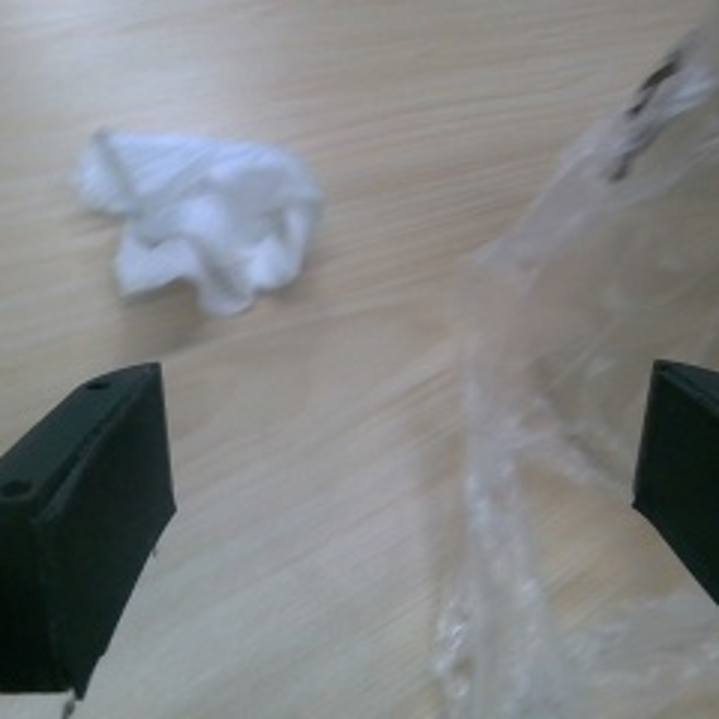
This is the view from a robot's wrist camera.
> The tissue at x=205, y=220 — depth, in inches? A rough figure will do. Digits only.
9
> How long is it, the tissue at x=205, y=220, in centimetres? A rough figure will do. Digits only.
9
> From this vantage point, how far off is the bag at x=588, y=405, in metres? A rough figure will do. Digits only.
0.22
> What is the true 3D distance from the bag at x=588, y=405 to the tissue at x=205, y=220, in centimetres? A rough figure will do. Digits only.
14
